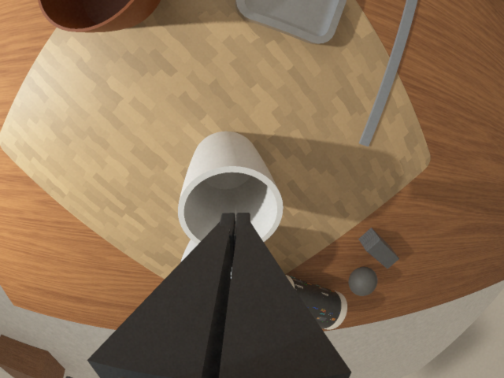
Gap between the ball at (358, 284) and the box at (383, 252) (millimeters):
18 mm
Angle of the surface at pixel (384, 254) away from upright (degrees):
90 deg
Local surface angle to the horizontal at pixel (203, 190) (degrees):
86 deg
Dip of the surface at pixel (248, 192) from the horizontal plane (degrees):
86 deg
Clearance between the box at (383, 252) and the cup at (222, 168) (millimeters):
184 mm
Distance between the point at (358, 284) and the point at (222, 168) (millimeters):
298 mm
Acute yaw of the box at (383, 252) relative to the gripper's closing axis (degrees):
43 deg
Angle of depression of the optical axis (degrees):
59 deg
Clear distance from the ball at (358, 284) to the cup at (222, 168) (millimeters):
223 mm
